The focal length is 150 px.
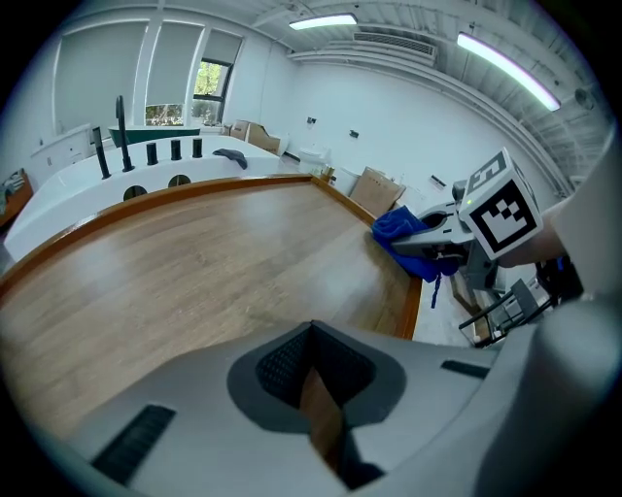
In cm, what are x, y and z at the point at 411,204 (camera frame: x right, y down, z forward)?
(166.7, -75.1, 207.8)

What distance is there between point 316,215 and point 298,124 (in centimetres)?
414.2

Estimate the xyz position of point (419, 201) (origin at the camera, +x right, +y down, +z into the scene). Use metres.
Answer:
(1.794, -0.799, 2.024)

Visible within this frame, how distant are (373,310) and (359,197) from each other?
7.614 feet

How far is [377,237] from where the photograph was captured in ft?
0.74

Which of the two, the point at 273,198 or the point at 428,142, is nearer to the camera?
the point at 273,198

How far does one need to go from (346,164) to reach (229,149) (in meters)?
2.71

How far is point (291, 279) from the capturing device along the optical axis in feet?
0.45

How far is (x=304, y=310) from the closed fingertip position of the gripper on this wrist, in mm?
17

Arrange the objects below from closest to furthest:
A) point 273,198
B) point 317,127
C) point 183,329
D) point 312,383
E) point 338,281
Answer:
1. point 183,329
2. point 312,383
3. point 338,281
4. point 273,198
5. point 317,127

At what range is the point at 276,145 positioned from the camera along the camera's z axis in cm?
258.5

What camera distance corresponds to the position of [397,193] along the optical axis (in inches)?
74.46

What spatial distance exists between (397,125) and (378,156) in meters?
0.69

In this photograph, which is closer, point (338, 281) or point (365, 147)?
point (338, 281)

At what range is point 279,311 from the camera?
11.3cm

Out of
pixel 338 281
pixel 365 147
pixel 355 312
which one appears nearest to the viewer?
pixel 355 312

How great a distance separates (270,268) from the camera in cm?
13.6

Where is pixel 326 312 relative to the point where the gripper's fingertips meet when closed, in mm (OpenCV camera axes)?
(7, 3, 16)

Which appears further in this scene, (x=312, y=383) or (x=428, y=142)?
(x=428, y=142)

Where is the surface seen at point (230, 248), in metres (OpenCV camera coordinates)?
(-0.076, -0.001, 0.133)

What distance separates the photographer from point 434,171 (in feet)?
6.23

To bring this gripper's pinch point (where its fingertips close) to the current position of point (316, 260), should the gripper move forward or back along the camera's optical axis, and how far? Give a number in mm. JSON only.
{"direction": "forward", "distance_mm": 54}

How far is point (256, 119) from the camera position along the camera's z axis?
9.265ft

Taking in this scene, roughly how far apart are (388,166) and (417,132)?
2.709 feet

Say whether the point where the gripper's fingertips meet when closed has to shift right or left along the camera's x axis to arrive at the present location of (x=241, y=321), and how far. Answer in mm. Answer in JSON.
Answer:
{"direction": "left", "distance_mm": 58}

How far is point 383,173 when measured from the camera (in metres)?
2.25

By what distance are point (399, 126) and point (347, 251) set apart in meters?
3.20
